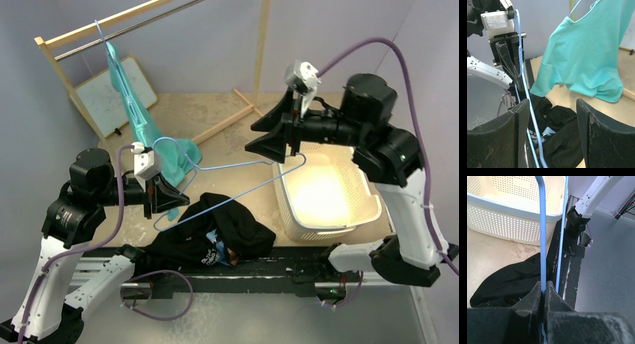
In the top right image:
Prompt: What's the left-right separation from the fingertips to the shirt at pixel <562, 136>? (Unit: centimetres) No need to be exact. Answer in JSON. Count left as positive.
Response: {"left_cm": -3}

